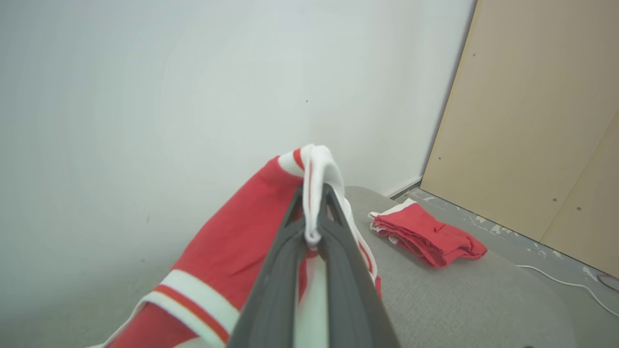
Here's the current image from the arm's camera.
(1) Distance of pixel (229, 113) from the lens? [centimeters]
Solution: 49.2 centimetres
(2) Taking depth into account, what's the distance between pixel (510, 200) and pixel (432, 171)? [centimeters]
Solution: 36.6 centimetres
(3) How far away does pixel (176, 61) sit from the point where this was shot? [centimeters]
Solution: 39.5 centimetres
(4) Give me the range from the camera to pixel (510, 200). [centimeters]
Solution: 103.7 centimetres
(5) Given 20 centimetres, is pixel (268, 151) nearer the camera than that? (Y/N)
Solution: N
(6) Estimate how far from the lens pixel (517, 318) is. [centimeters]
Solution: 32.8 centimetres
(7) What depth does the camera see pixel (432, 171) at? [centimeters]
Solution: 125.5 centimetres
